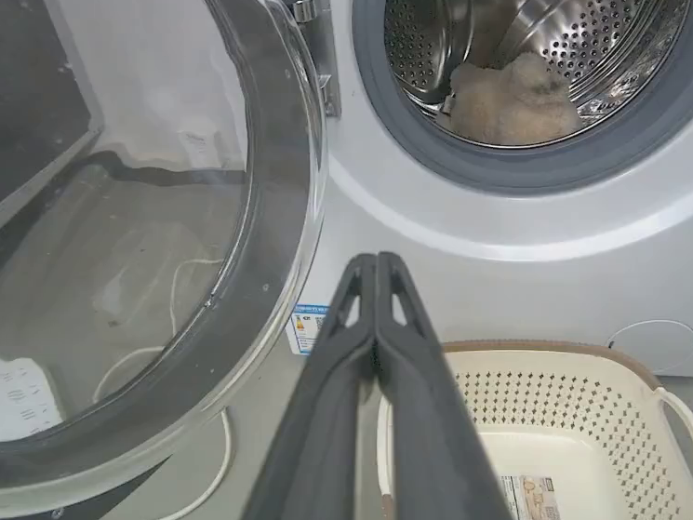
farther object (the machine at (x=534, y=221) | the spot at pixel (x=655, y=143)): machine at (x=534, y=221)
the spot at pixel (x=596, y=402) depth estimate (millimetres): 539
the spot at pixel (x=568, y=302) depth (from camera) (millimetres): 544
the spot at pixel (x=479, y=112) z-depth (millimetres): 651
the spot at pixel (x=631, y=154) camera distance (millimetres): 428
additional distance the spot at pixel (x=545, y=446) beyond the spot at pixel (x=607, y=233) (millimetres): 92
